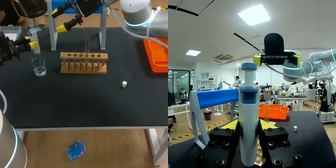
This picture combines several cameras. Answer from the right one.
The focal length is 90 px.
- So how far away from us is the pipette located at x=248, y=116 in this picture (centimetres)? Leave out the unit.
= 9.3
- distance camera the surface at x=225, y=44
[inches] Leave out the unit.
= 114.1
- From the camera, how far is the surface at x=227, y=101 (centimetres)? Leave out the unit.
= 40.3
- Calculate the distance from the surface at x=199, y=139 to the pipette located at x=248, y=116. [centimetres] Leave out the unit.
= 45.0
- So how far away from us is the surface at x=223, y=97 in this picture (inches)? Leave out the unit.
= 15.3
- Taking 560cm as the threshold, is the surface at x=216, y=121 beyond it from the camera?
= No.
